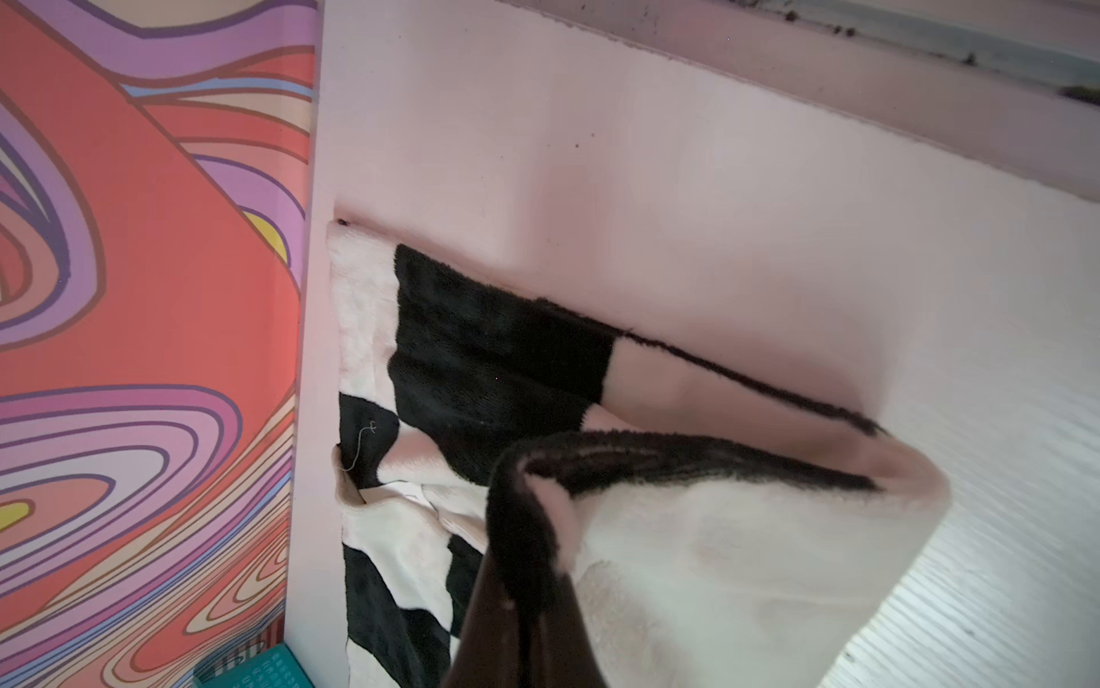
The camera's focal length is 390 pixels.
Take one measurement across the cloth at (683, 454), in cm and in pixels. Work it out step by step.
True span: about 37.7 cm
Edges: (334, 454), (920, 454)
Apparent span = 920 - 334 = 586 px
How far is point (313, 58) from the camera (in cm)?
28.8
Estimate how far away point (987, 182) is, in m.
0.114
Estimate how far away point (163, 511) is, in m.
0.383
